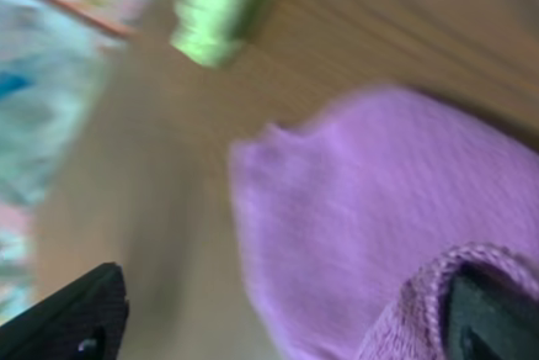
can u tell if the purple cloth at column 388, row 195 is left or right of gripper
Right!

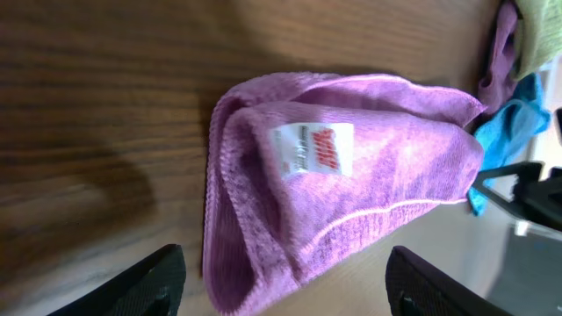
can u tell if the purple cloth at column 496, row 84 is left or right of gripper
Right!

